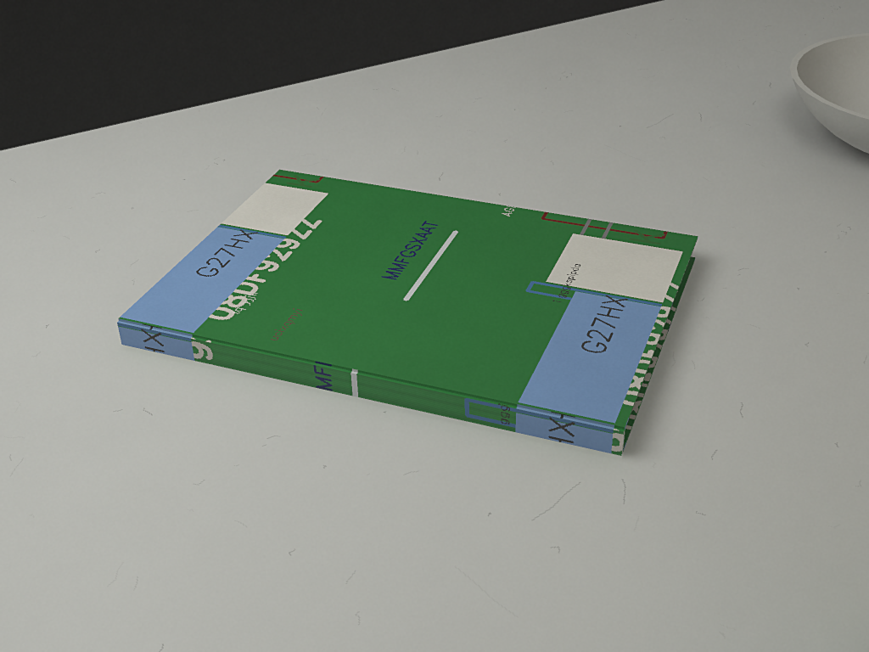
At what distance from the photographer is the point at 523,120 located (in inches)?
21.60

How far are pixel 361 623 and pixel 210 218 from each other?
229mm

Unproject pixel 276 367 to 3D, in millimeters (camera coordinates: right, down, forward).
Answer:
(-52, 14, 378)

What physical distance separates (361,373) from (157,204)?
0.544ft

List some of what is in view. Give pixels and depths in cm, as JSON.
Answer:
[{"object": "book", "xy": [428, 305], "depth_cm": 39.7}]

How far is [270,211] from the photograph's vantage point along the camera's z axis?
456 millimetres

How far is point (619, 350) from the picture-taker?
0.373 meters

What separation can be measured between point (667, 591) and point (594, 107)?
0.314 metres

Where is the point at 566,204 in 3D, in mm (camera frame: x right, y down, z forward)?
(55, -51, 478)

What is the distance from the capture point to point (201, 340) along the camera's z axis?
1.260ft

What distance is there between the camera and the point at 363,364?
369 mm

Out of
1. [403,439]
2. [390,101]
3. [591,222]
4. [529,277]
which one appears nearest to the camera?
[403,439]

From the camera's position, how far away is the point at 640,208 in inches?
18.64

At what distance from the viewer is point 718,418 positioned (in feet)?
1.178

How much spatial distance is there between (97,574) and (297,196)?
0.200m

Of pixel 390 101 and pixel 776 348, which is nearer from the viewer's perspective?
pixel 776 348

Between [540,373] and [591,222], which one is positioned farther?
[591,222]

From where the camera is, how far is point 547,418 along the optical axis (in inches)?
13.69
